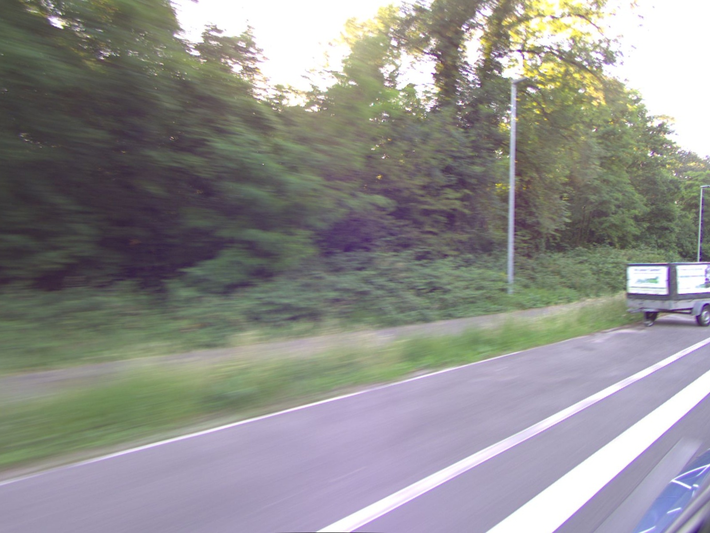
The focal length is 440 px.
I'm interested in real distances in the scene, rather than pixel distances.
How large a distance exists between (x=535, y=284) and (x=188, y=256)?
14.8 meters

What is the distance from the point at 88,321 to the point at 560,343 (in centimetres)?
898

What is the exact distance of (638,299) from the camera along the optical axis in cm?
1237

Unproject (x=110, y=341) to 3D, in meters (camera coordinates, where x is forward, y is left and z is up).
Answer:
(7.33, 4.18, -1.23)

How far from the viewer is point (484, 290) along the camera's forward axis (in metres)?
14.5

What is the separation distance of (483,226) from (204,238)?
1958 centimetres

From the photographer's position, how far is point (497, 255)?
22.3m

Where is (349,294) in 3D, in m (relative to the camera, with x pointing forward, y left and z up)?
(11.73, 0.16, -0.72)

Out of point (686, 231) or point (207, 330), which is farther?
point (686, 231)

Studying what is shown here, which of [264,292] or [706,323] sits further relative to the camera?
[706,323]

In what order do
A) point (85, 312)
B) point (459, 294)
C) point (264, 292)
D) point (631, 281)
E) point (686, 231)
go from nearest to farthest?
point (85, 312) → point (264, 292) → point (631, 281) → point (459, 294) → point (686, 231)

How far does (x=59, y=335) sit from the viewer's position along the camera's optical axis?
25.5ft

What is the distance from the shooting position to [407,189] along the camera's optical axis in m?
16.7

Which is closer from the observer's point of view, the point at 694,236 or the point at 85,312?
the point at 85,312

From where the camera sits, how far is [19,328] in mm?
7499

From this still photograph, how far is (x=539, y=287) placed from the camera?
1913 centimetres

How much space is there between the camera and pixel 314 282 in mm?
11537

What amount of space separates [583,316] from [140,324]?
10517 millimetres

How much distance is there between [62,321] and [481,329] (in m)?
8.08

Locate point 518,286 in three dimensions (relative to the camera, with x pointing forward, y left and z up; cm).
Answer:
(1873, -676, -78)

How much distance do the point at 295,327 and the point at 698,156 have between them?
7338 cm

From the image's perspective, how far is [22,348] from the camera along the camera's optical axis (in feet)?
21.9

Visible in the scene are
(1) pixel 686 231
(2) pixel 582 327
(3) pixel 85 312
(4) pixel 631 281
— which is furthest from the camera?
(1) pixel 686 231
